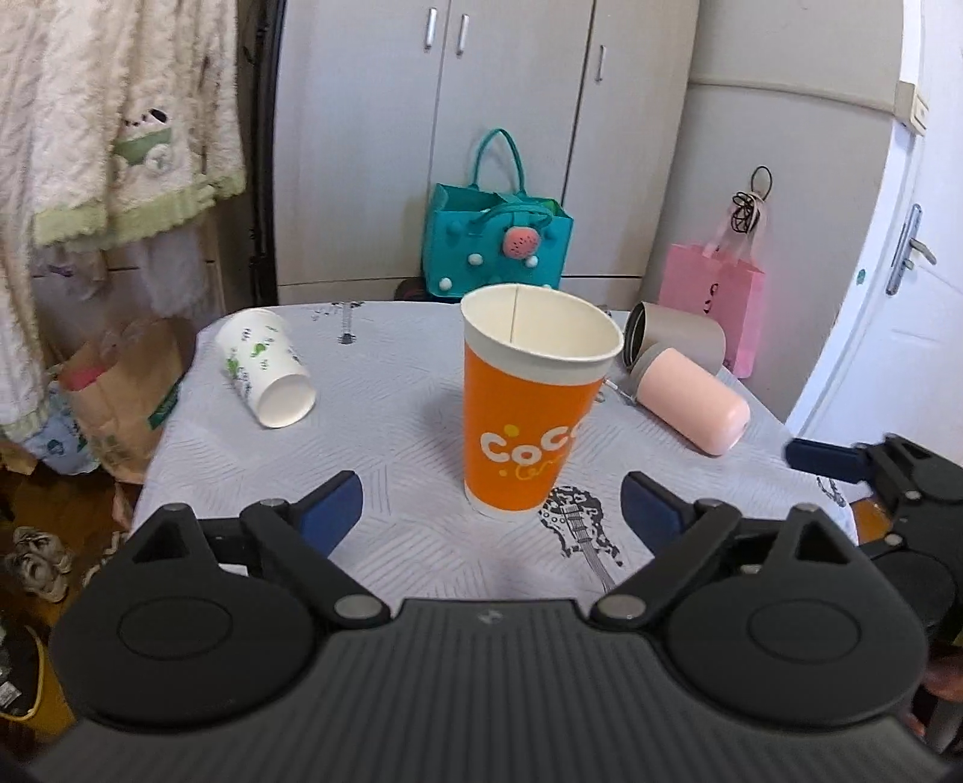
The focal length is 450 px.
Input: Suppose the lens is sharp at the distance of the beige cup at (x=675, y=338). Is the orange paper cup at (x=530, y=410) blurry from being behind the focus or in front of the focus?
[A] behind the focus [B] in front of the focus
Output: B
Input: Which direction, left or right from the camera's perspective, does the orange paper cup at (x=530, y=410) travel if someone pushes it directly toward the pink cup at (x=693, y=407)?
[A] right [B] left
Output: A
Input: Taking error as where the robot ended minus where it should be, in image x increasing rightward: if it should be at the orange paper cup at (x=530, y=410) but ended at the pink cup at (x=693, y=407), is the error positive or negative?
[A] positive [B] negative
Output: A
